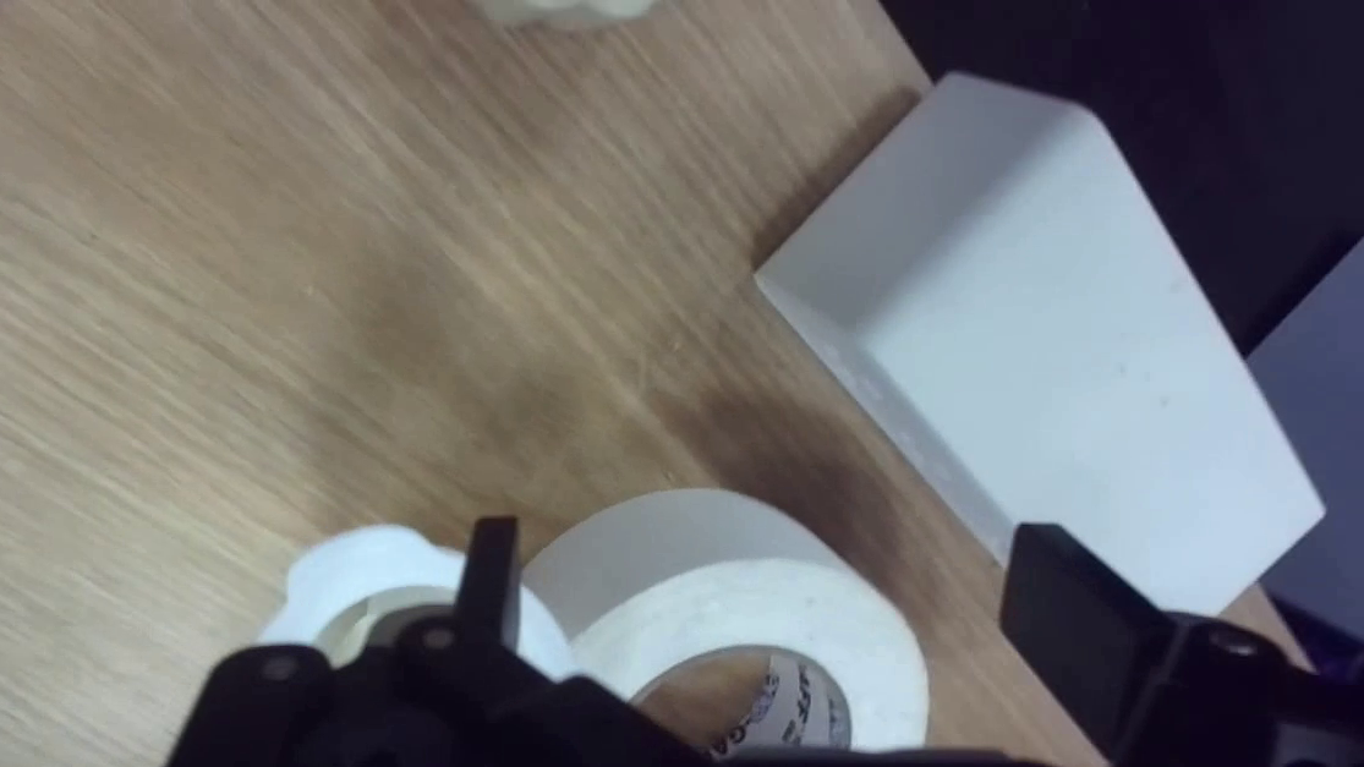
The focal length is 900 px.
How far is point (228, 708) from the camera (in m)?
0.10
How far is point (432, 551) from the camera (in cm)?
20.1
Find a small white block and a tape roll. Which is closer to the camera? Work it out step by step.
Small white block: pixel (979, 283), depth ≈ 21.4 cm
Tape roll: pixel (691, 576), depth ≈ 24.0 cm
Compare the depths: 21.4 < 24.0
Answer: small white block
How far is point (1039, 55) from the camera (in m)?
1.13
